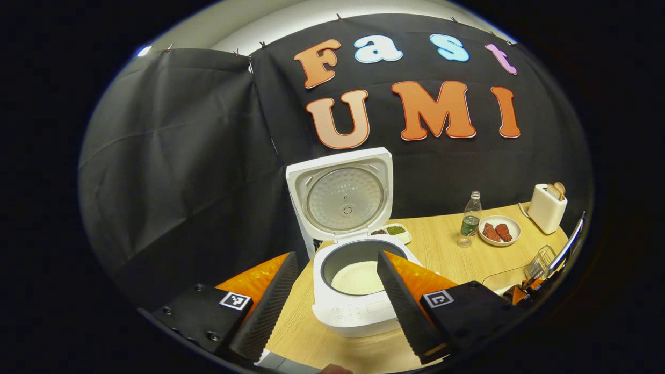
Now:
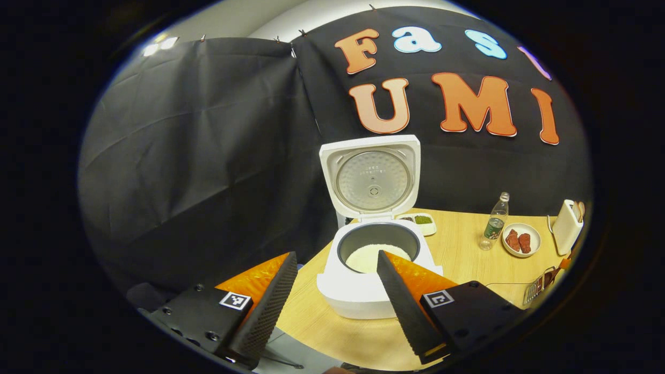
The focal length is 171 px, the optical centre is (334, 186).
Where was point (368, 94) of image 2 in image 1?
[326, 108]
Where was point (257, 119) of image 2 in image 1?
[212, 140]
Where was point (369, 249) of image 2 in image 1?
[352, 269]
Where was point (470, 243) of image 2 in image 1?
[448, 244]
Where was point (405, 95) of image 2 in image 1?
[365, 108]
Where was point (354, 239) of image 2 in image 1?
[336, 261]
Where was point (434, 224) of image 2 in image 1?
[408, 232]
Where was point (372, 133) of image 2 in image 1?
[332, 149]
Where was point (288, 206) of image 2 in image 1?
[252, 232]
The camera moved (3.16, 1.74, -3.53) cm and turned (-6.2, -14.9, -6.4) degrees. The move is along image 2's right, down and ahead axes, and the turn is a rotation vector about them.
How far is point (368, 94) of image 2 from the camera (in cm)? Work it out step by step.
Match in image 1: (326, 108)
Lens distortion: too large to triangulate
Depth by eye ≈ 79.0 cm
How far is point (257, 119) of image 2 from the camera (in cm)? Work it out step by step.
Match in image 1: (212, 140)
Lens distortion: too large to triangulate
Depth by eye ≈ 74.2 cm
